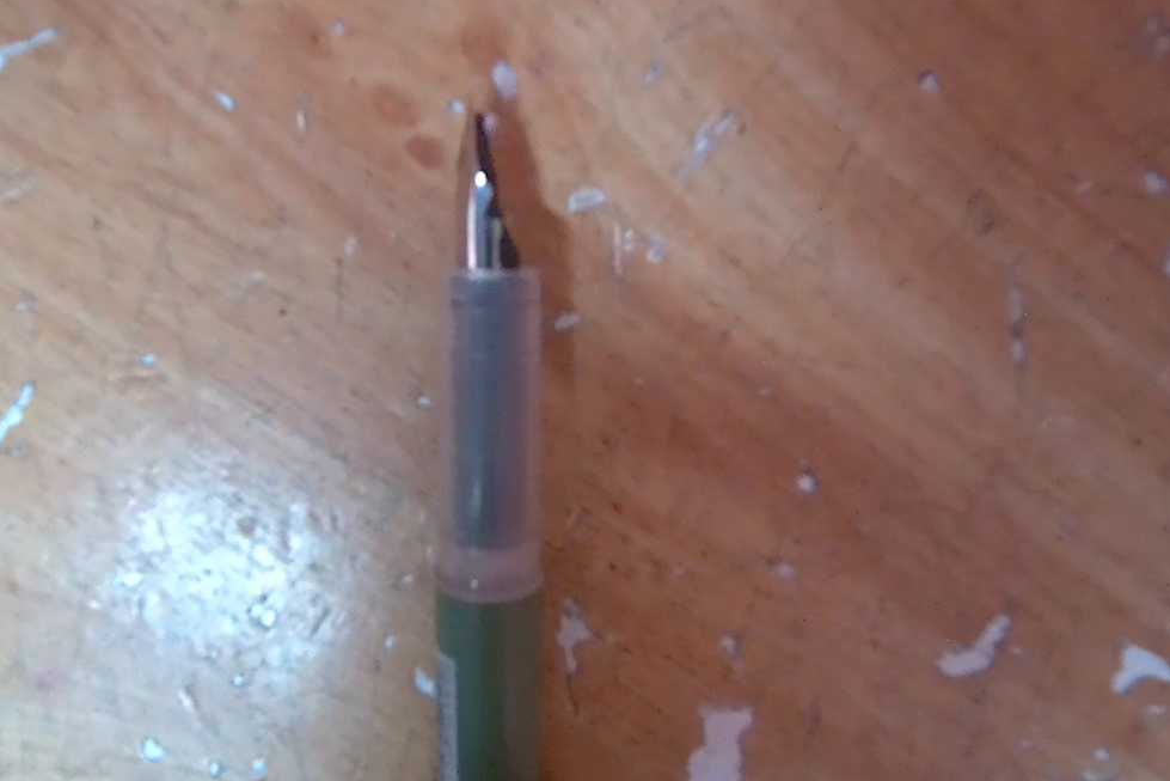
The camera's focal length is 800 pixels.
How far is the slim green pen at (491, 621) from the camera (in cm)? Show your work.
True size ≈ 1.1 cm
Opposite edges: (436, 621), (539, 621)
Apparent size = 539 − 436 = 103 px
Distance = focal length × true size ÷ apparent size = 800 × 1.1 ÷ 103 = 8.5 cm
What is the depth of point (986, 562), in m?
0.089
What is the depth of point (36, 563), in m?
0.097
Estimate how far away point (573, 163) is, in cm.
8.4
